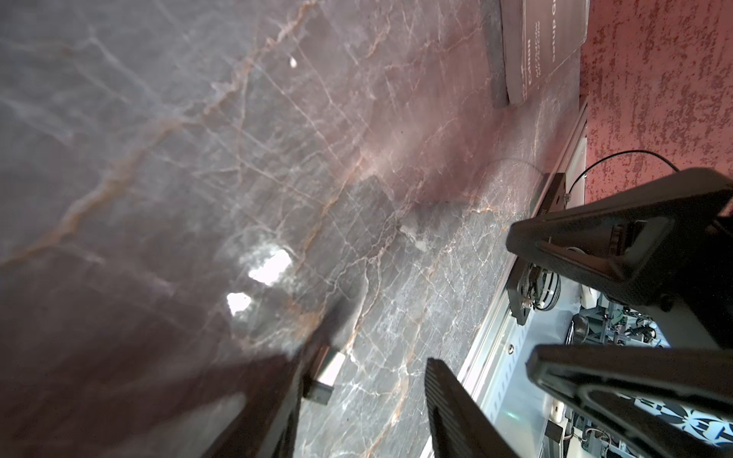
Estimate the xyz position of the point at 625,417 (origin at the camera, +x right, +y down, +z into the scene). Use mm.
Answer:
(86, 58, 84)

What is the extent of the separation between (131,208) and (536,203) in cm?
36.0

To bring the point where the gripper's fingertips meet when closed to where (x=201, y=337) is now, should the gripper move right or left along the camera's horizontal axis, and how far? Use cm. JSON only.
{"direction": "left", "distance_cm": 4.7}

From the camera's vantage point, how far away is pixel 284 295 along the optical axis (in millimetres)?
92

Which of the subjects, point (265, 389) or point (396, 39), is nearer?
point (265, 389)

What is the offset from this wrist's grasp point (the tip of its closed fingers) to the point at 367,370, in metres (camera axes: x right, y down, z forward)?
(0.002, 0.016, 0.032)

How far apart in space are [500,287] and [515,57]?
0.601 feet

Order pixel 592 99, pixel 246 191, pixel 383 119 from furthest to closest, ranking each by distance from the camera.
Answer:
pixel 592 99 → pixel 383 119 → pixel 246 191

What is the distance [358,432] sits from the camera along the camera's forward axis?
5.03 inches

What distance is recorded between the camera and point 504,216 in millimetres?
236

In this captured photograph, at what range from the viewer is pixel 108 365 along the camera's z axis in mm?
61

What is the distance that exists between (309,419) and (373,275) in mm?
61

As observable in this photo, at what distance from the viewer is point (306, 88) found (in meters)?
0.088

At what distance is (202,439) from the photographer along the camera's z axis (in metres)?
0.078

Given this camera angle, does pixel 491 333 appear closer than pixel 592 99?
Yes

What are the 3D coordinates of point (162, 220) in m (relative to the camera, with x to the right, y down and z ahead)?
(-0.051, -0.002, 0.065)

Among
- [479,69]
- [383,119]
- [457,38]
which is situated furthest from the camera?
[479,69]

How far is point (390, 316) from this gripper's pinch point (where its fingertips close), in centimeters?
4.3

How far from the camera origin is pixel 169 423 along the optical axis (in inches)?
2.81

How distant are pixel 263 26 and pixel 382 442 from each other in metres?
0.185

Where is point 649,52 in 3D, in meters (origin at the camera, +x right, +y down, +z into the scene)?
(0.421, -0.241, 0.377)

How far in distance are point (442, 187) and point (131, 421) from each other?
0.157 meters

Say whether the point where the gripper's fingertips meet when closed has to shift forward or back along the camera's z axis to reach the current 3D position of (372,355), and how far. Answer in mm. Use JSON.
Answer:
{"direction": "forward", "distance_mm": 33}

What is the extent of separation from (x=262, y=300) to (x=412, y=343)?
10.1 cm

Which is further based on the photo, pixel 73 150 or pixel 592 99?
pixel 592 99

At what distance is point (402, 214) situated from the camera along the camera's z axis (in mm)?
133

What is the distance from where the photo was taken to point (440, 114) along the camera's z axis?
0.147 metres
